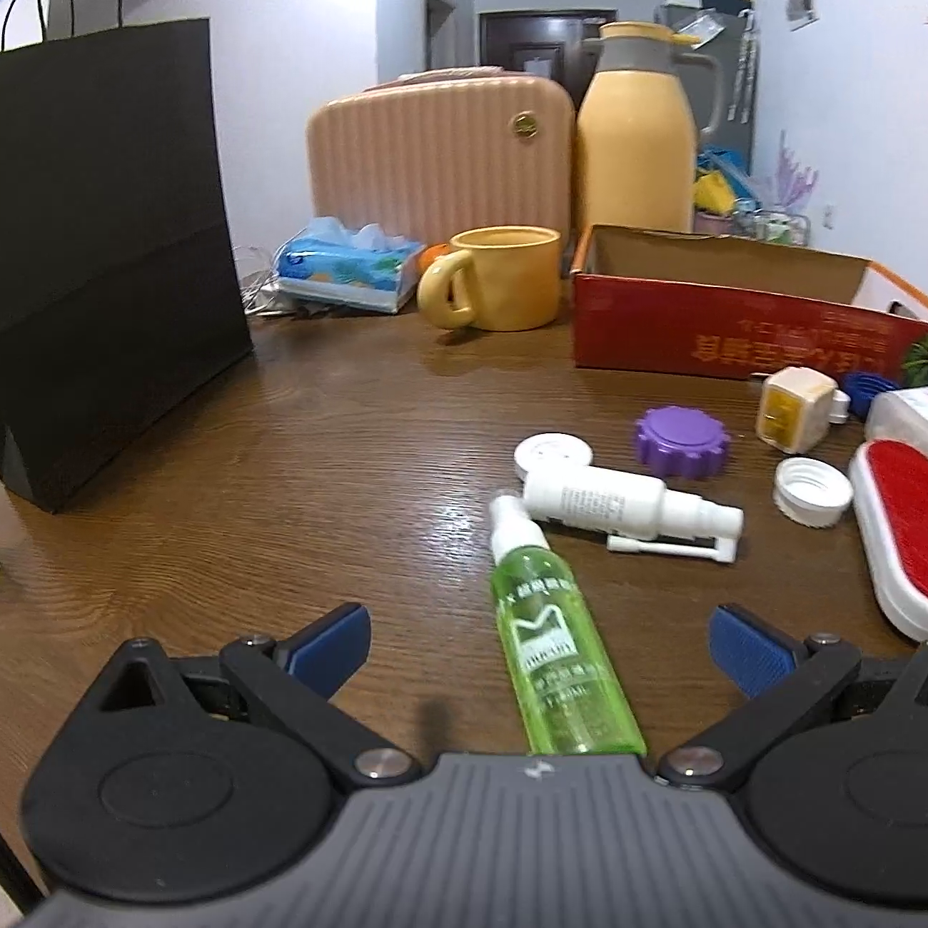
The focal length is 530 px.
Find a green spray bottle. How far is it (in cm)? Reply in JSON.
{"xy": [562, 643], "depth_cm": 15.7}
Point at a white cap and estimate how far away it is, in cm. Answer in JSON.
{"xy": [812, 490], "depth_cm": 24.4}
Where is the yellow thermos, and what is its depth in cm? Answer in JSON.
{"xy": [637, 143], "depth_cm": 48.0}
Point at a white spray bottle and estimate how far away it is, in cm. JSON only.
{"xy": [615, 500], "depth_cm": 22.5}
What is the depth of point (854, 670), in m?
0.082
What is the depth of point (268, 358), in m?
0.423
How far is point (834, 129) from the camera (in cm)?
143.8
